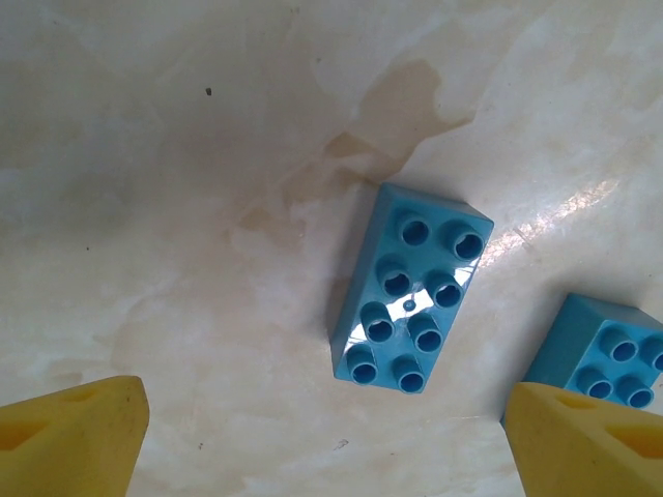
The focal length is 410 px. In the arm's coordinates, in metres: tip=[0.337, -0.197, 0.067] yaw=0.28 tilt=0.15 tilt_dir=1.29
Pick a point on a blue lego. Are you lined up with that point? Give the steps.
Blue lego: pixel (425, 240)
Going straight down, the gripper lands at: (316, 299)
Error right in the picture ≈ 0.030 m
Error up in the picture ≈ 0.029 m
Picture right, in the arm's axes = (cos(yaw), sin(yaw)) = (cos(0.28), sin(0.28)) = (0.961, 0.276)
Picture up, in the arm's axes = (-sin(yaw), cos(yaw)) = (-0.276, 0.961)
Move = error right · picture right + error up · picture up = 0.030 · (0.961, 0.276) + 0.029 · (-0.276, 0.961) = (0.021, 0.036) m
Goal = tip + move = (0.337, -0.197) + (0.021, 0.036) = (0.358, -0.161) m
Length of the move = √(0.021² + 0.036²) = 0.042 m
Lined up (within 0.02 m)? 0.042 ≥ 0.02, so no
